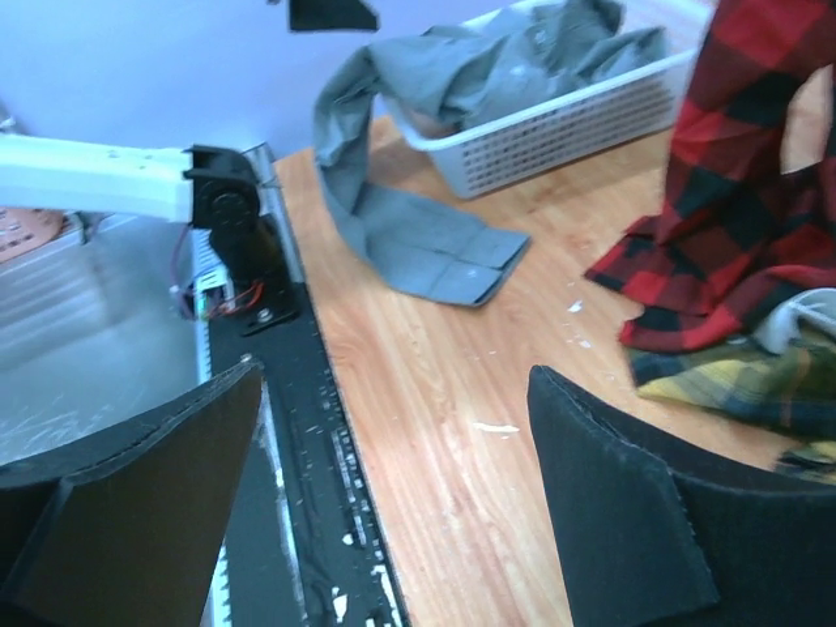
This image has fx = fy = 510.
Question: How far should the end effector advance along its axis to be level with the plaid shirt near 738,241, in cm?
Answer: 20.6cm

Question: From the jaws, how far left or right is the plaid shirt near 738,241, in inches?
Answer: right by 10.0in

